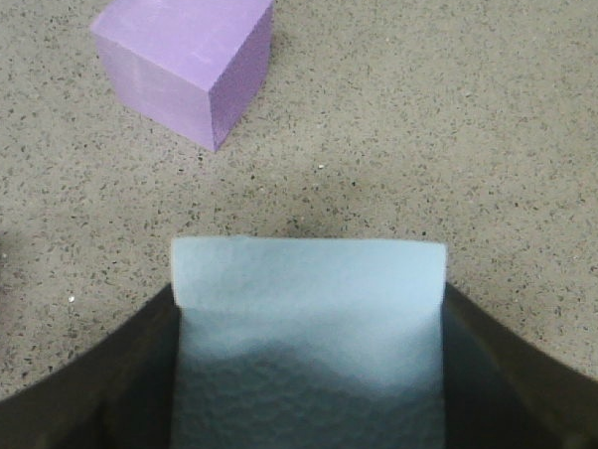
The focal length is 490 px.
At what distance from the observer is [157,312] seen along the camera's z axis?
0.100m

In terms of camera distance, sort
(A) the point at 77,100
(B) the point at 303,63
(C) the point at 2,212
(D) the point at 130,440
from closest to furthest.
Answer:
(D) the point at 130,440 → (C) the point at 2,212 → (A) the point at 77,100 → (B) the point at 303,63

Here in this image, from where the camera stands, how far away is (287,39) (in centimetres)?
28.9

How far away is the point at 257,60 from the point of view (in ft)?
0.805

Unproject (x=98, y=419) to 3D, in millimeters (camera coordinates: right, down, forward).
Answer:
(-27, 27, 69)

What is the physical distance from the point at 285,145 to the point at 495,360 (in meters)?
0.201

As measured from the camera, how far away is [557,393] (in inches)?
2.79

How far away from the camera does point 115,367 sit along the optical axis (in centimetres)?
8.0

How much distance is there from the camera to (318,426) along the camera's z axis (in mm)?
99

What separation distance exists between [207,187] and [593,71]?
258 millimetres

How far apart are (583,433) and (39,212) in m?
0.242

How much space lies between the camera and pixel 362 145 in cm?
27.3

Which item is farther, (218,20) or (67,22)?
(67,22)

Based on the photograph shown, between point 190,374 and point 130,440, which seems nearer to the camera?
point 130,440

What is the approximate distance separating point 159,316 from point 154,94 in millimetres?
161

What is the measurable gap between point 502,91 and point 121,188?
0.752 ft

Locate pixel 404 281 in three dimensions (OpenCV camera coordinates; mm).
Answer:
(22, 12, 104)

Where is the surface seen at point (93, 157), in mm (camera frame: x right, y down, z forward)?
(-105, -34, 251)

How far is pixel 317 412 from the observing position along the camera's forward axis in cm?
10.0

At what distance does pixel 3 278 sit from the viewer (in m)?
0.229

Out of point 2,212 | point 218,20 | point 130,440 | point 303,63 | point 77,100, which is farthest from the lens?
point 303,63

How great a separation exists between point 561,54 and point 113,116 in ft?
0.918

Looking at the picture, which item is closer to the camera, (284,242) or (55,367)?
(284,242)
